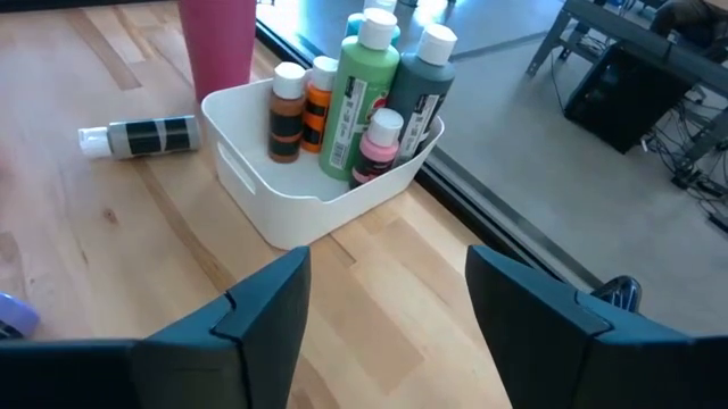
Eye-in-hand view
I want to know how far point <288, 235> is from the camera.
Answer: 0.299 meters
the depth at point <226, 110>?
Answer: 0.324 meters
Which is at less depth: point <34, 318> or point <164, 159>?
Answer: Point <34, 318>
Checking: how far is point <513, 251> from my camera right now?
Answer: 0.363 meters
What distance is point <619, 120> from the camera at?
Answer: 2.175 meters
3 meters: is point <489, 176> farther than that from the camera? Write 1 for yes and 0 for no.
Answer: 0
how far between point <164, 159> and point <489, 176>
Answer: 1.695 meters
